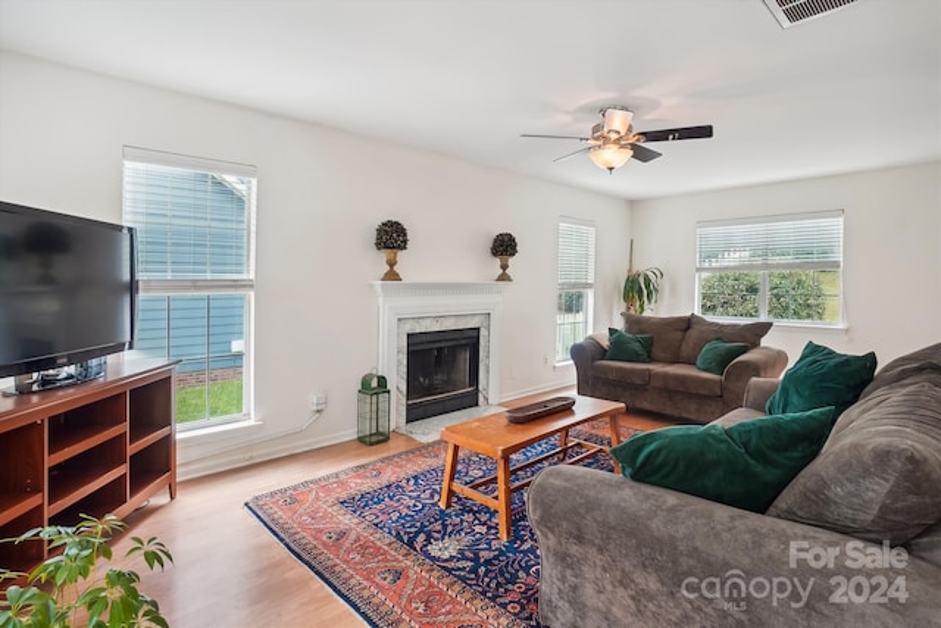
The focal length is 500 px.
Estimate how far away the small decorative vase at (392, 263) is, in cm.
412.1
